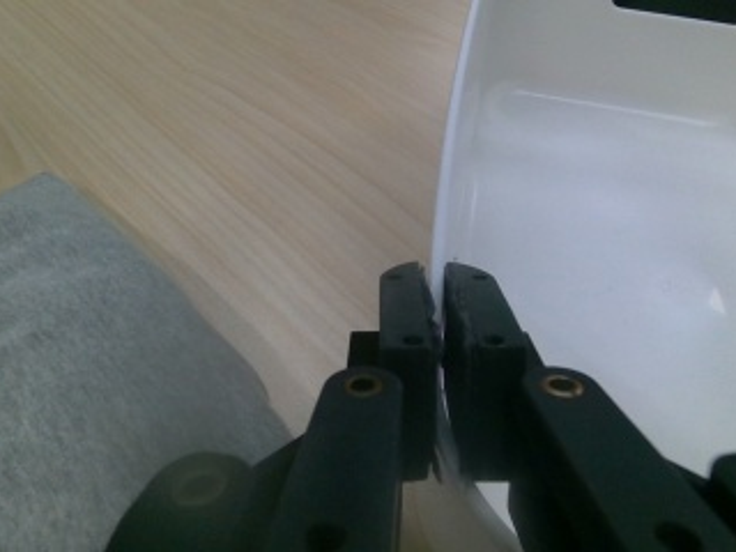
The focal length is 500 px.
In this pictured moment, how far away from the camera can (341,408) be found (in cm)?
6.8

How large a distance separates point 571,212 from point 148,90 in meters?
0.238

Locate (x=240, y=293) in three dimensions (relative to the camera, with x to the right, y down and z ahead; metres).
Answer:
(-0.052, 0.007, 0.208)

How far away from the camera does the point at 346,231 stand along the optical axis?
0.229 metres

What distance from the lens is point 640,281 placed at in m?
0.213

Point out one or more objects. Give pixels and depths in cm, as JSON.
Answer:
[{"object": "garment", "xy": [42, 346], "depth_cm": 15.4}, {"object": "thin white wall", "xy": [649, 231], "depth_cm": 22.7}]

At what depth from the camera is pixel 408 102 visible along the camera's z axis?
0.285 m

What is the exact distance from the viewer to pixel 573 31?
0.240 m

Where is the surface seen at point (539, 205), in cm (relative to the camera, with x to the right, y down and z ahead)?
(8.2, -3.3, 23.4)

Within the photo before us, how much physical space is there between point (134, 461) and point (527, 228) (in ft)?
0.588

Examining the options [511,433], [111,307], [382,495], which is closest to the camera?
[382,495]

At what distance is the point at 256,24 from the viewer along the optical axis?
327mm

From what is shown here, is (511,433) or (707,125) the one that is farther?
(707,125)

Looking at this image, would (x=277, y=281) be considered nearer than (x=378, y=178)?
Yes

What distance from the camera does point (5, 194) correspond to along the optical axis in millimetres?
211

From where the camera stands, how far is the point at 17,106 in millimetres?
274

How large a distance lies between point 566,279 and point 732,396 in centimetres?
7.6

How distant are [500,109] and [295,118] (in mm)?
110
